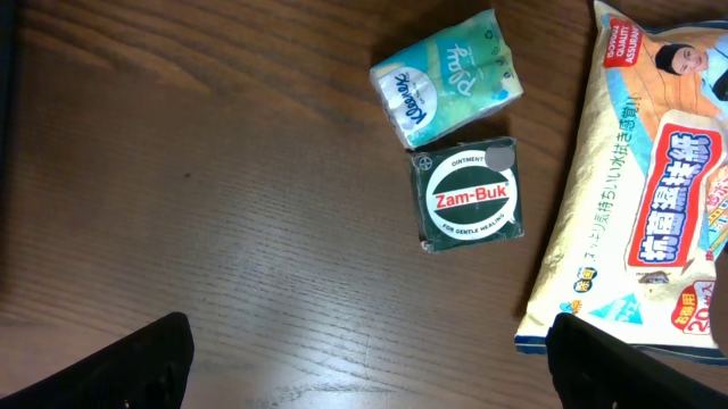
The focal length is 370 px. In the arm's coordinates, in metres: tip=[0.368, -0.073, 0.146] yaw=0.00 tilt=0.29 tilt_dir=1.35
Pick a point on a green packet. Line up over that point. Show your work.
Green packet: at (446, 81)
Going straight down, the gripper lands at: (350, 215)
Gap right in the picture ≈ 0.051 m
Gap up in the picture ≈ 0.082 m
Picture right, in the arm's axes = (cos(yaw), sin(yaw)) = (cos(0.00), sin(0.00)) = (1.000, 0.000)
Picture up, in the arm's axes = (-sin(yaw), cos(yaw)) = (0.000, 1.000)
Move = gap right * picture right + gap up * picture up = 0.051 * (1.000, 0.000) + 0.082 * (0.000, 1.000) = (0.051, 0.082) m
New position = tip + move = (0.368, -0.073) + (0.051, 0.082) = (0.419, 0.009) m
Length of the move = sqrt(0.051^2 + 0.082^2) = 0.097 m
Lined up before the move (within 0.02 m)? 0.097 >= 0.02, so no
